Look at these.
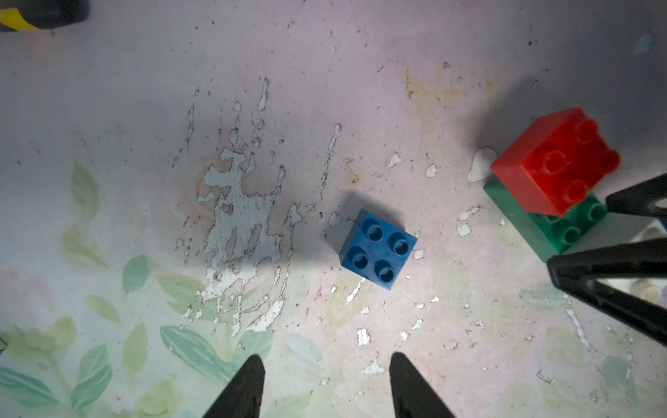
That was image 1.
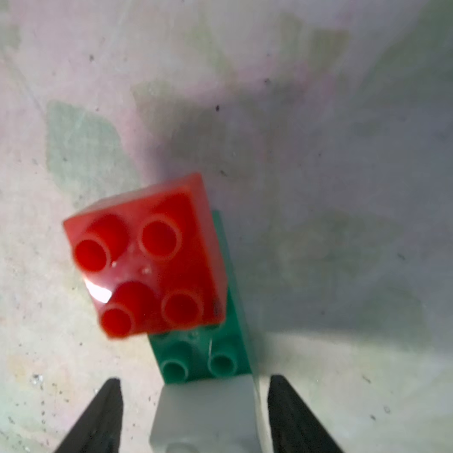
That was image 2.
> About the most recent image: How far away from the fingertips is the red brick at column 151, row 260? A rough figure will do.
It measures 2 inches.
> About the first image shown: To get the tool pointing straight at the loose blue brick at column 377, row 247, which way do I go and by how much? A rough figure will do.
The move is 1 inch right and 1 inch up.
